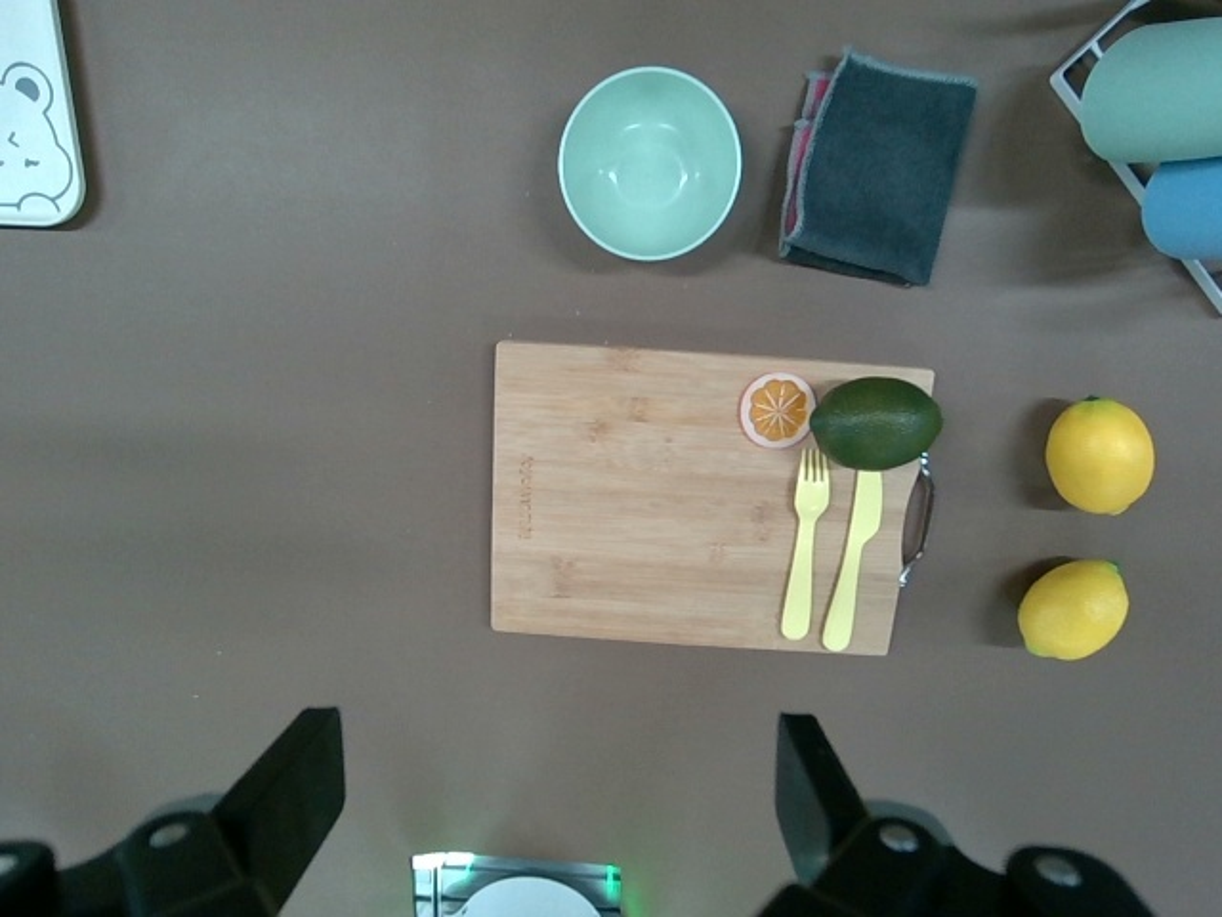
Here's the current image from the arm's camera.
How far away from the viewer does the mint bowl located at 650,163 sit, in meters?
0.517 m

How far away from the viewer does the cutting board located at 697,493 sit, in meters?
0.575 m

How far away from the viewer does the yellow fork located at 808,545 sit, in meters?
0.579 m

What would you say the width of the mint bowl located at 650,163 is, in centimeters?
12.1 cm

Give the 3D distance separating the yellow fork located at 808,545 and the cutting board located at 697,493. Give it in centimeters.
9.6 cm

